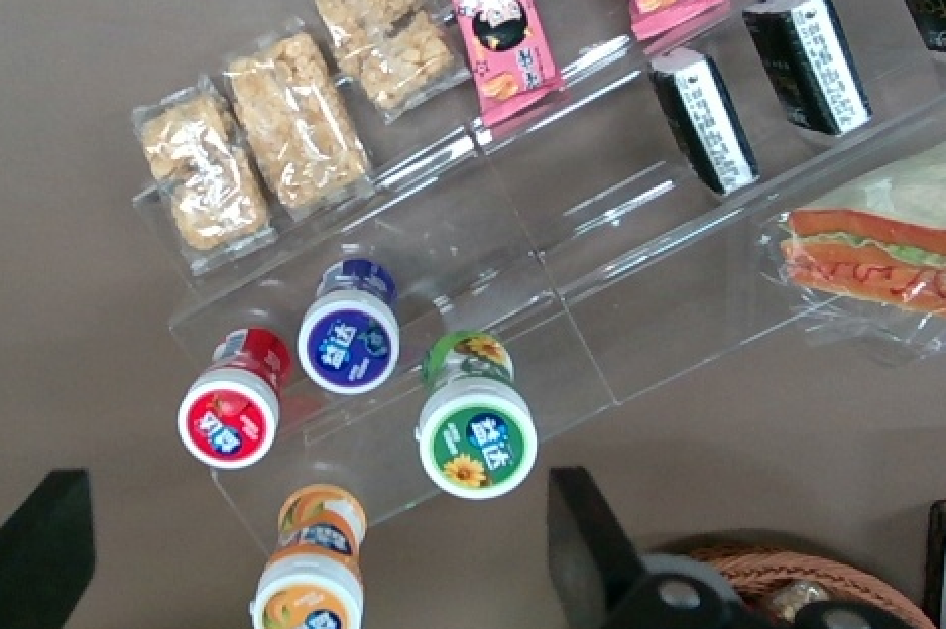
Centering the tool tip on the green gum at (475, 422) calls for a sideways translation of 5.4 cm right.
Looking through the wrist camera, the vertical separation between the gripper's forward line and the orange-lidded bottle at (311, 581) is 15.8 cm down.
The lateral move that lines the hand up with the orange-lidded bottle at (311, 581) is 2.3 cm left.
Along the tool axis, the orange-lidded bottle at (311, 581) sits beyond the tool tip by 20.7 cm.
